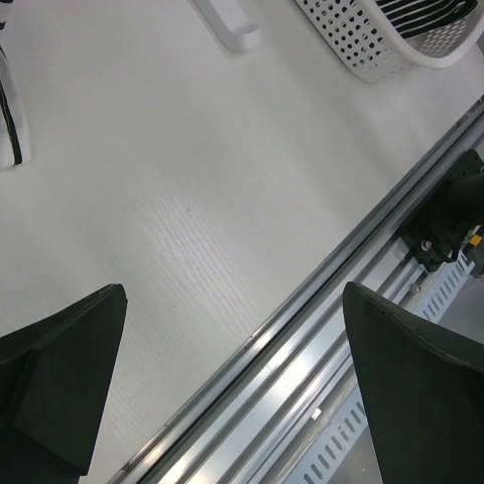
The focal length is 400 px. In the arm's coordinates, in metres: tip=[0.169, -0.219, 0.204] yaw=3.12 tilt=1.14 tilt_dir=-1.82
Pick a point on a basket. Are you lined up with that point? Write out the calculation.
Basket: pixel (353, 25)
Spot straight below the gripper: (131, 312)
Error right in the picture: about 0.201 m
Error up in the picture: about 0.295 m
Picture right, in the arm's axes = (cos(yaw), sin(yaw)) = (cos(3.12), sin(3.12)) = (-1.000, 0.022)
Picture up, in the arm's axes = (-sin(yaw), cos(yaw)) = (-0.022, -1.000)
Move = error right * picture right + error up * picture up = 0.201 * (-1.000, 0.022) + 0.295 * (-0.022, -1.000) = (-0.207, -0.291) m
Goal = tip + move = (0.169, -0.219) + (-0.207, -0.291) = (-0.038, -0.510) m
Distance to move = sqrt((-0.207)^2 + (-0.291)^2) = 0.357 m
Lined up (within 0.02 m)? 0.357 >= 0.02, so no
